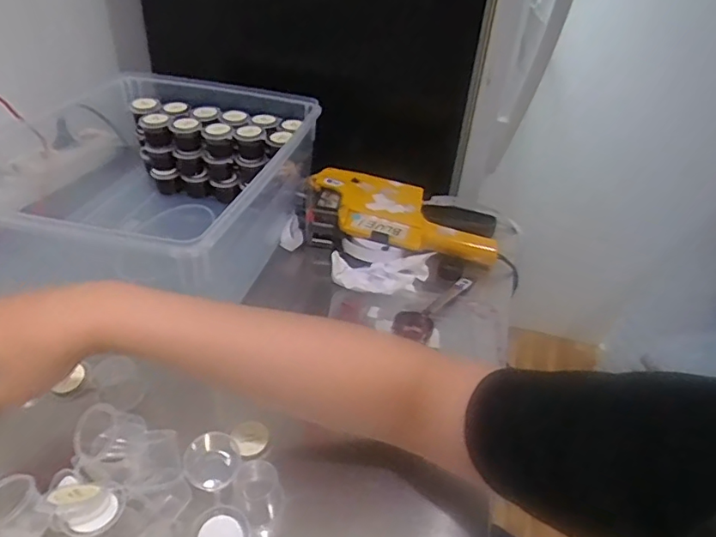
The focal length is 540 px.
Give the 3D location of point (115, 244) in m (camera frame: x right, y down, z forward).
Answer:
(-0.187, -0.019, 0.414)

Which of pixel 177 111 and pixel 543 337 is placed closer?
pixel 177 111

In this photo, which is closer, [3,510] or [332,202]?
[3,510]

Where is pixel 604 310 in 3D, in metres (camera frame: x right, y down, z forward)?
(0.729, 0.126, 1.582)

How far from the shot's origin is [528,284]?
5.141 ft

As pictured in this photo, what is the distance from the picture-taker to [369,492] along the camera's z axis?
1.327 ft

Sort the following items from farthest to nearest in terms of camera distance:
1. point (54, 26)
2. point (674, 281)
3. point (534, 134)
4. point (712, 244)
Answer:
point (674, 281)
point (712, 244)
point (534, 134)
point (54, 26)

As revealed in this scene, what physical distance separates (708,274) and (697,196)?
35.3 cm

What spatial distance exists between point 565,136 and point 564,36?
0.384 meters

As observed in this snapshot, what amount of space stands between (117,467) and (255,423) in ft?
0.342

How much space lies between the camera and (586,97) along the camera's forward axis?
895 millimetres

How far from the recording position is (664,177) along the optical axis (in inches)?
46.45

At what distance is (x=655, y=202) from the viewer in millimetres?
1204

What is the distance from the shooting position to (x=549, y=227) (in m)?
1.353

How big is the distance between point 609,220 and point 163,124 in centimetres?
114.3

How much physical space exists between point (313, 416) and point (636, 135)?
0.930 meters

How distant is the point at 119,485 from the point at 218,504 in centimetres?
6.6

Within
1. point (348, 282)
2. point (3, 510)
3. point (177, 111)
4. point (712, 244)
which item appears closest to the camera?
point (3, 510)

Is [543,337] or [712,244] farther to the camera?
[543,337]

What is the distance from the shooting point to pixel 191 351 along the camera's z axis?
0.345m

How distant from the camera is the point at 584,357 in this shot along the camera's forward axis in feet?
4.934

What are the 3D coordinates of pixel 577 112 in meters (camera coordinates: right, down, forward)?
(0.391, -0.278, 0.955)

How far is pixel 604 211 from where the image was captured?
1.335 meters
